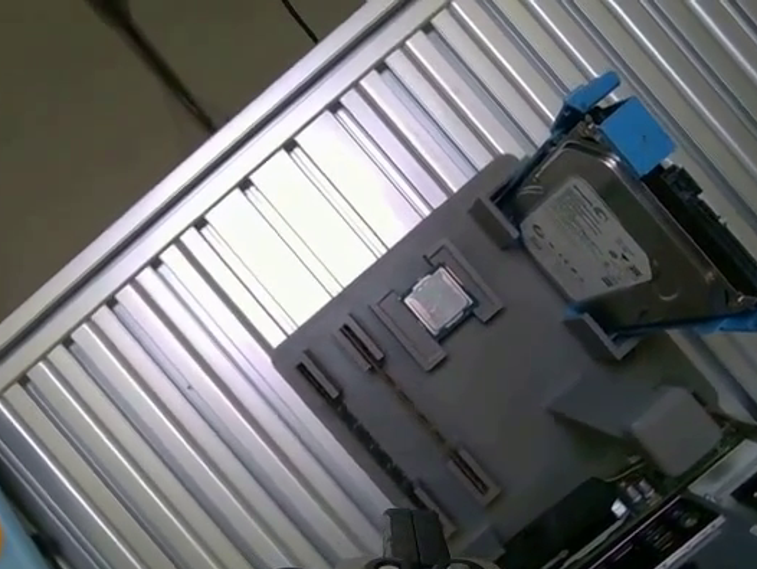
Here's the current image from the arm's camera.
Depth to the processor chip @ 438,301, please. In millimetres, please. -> The processor chip @ 438,301 sits 354 mm from the camera.
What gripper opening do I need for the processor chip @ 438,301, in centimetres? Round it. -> For the processor chip @ 438,301, the width is 3 cm.
